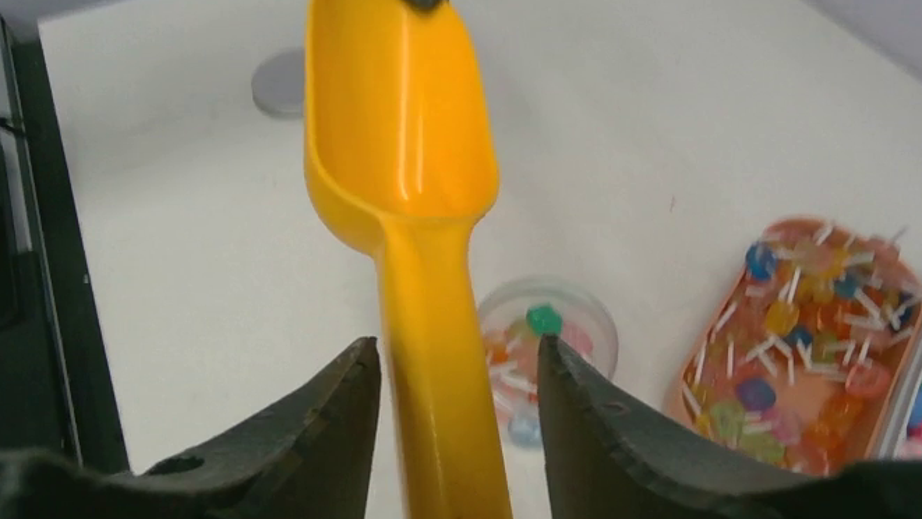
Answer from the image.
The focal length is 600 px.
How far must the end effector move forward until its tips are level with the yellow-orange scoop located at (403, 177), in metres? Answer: roughly 0.069 metres
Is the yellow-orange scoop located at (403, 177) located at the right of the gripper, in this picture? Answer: no
